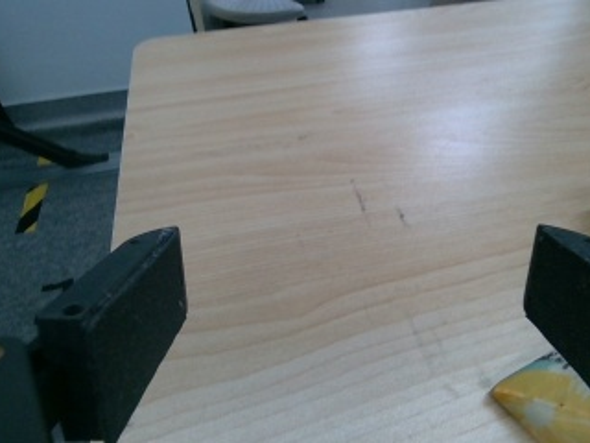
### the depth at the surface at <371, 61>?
The surface at <371, 61> lies at roughly 37.3 cm from the camera.

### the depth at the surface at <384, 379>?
The surface at <384, 379> lies at roughly 17.4 cm from the camera.

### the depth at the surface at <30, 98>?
The surface at <30, 98> lies at roughly 120.0 cm from the camera.

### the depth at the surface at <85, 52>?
The surface at <85, 52> lies at roughly 118.5 cm from the camera.

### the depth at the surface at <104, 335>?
The surface at <104, 335> lies at roughly 6.5 cm from the camera.

